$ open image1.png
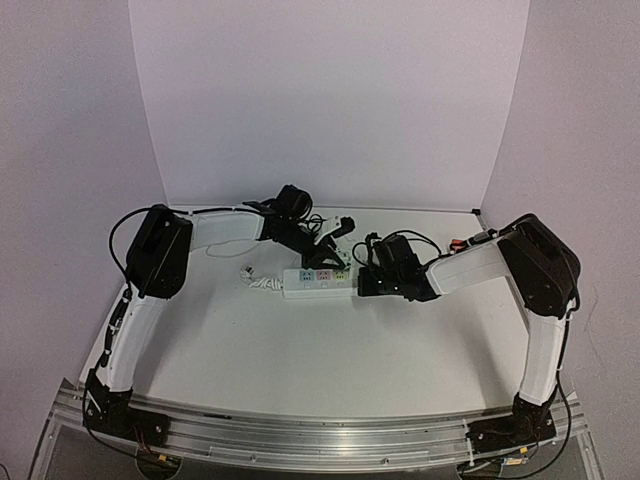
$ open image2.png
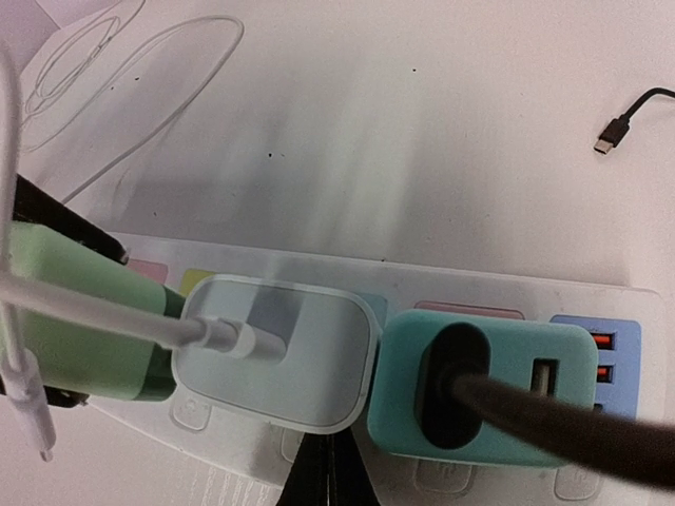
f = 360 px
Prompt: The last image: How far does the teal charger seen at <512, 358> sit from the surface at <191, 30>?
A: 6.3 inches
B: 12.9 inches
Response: B

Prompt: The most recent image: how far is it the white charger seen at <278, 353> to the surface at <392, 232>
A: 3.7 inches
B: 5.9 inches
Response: A

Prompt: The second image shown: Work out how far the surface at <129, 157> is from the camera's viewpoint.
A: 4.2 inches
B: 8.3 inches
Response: B

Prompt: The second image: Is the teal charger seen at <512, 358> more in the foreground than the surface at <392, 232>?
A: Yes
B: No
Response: A

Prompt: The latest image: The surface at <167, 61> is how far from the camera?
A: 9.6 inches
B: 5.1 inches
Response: A

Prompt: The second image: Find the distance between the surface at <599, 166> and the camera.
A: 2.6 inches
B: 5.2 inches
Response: B

